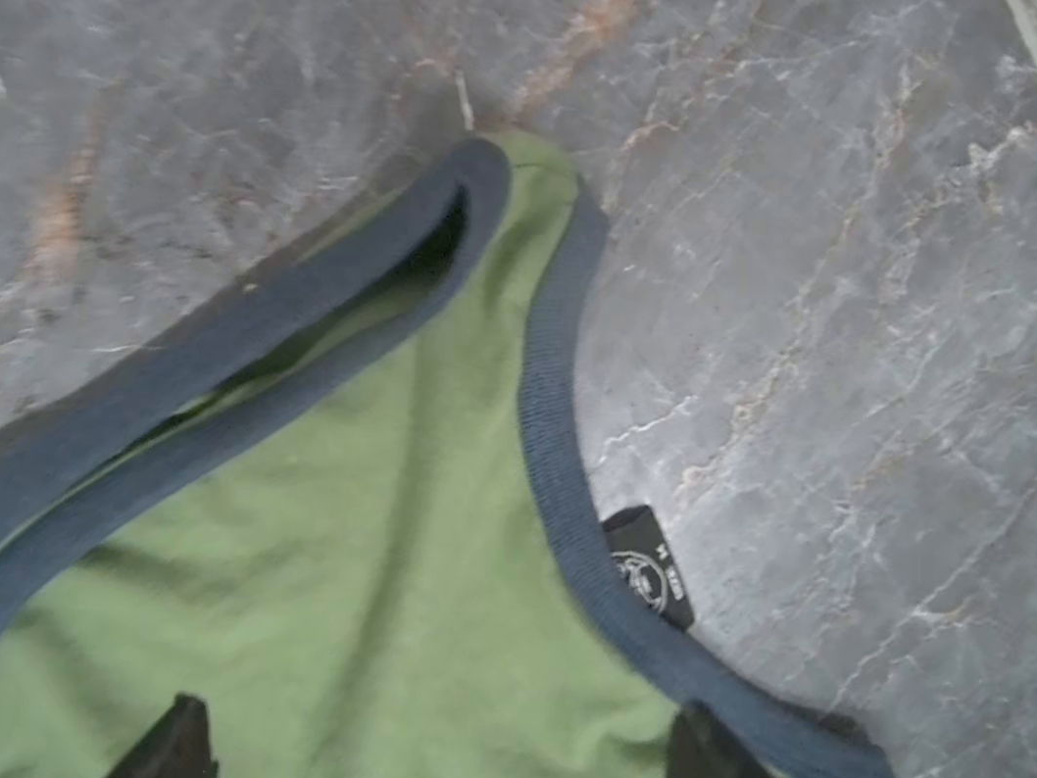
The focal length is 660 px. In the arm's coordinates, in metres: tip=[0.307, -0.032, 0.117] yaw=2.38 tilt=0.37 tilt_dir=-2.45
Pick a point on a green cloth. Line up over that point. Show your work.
Green cloth: pixel (436, 734)
Where the gripper would land: (424, 494)
Offset right in the picture ≈ 0.004 m
Offset up in the picture ≈ -0.074 m
Picture right, in the arm's axes = (cos(yaw), sin(yaw)) = (cos(2.38), sin(2.38)) = (-0.724, 0.690)
Picture up, in the arm's axes = (-sin(yaw), cos(yaw)) = (-0.690, -0.724)
Move = offset right × picture right + offset up × picture up = 0.004 × (-0.724, 0.690) + (-0.074) × (-0.690, -0.724) = (0.048, 0.056) m
Goal = tip + move = (0.307, -0.032) + (0.048, 0.056) = (0.355, 0.024) m
Distance to move = √(0.048² + 0.056²) = 0.074 m
Lined up to begin with (within 0.02 m)? 0.074 ≥ 0.02, so no
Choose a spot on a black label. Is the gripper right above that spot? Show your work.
Black label: pixel (638, 546)
Where the gripper would land: (424, 494)
Offset right in the picture ≈ 0.067 m
Offset up in the picture ≈ -0.019 m
Picture right, in the arm's axes = (cos(yaw), sin(yaw)) = (cos(2.38), sin(2.38)) = (-0.724, 0.690)
Picture up, in the arm's axes = (-sin(yaw), cos(yaw)) = (-0.690, -0.724)
Move = offset right × picture right + offset up × picture up = 0.067 × (-0.724, 0.690) + (-0.019) × (-0.690, -0.724) = (-0.035, 0.060) m
Goal = tip + move = (0.307, -0.032) + (-0.035, 0.060) = (0.272, 0.028) m
Distance to move = √((-0.035)² + 0.060²) = 0.069 m
Lined up (within 0.02 m)? 0.069 ≥ 0.02, so no
